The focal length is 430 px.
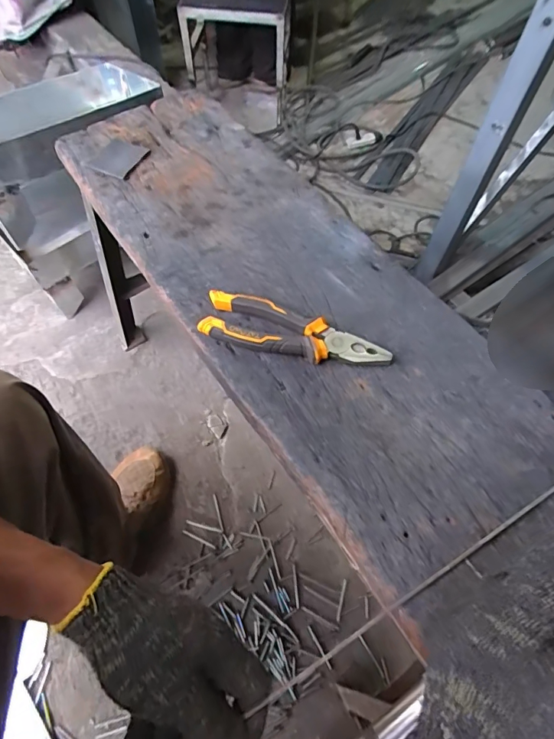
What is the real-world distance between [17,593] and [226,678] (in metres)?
0.148

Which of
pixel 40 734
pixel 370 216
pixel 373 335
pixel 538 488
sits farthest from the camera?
pixel 370 216

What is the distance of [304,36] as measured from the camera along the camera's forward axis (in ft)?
6.321

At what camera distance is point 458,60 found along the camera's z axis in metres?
1.937

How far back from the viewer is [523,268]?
1149 millimetres

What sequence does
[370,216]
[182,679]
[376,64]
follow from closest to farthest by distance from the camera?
1. [182,679]
2. [370,216]
3. [376,64]

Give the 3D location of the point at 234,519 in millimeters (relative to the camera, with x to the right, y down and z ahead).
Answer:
(-74, 262, 751)

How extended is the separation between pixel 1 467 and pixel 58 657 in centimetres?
49.8

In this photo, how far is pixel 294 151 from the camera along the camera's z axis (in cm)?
165.0

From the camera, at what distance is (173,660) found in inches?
10.62

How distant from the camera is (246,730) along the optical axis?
0.291 metres

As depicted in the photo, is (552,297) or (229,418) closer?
(229,418)

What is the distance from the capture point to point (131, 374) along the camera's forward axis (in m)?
0.885

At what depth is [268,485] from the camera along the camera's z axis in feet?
2.554

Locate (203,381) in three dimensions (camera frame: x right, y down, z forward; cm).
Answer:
(-15.2, 2.4, 88.3)

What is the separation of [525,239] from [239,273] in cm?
106.2

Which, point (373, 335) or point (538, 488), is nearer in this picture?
point (538, 488)

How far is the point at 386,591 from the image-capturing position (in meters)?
0.343

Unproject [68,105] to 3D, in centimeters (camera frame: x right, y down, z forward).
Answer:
(-44.8, -56.8, 92.1)

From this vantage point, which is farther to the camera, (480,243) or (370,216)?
(370,216)

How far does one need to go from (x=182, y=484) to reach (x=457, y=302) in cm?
79.1

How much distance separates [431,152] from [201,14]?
94.3 centimetres

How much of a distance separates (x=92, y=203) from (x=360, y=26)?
89.22 inches
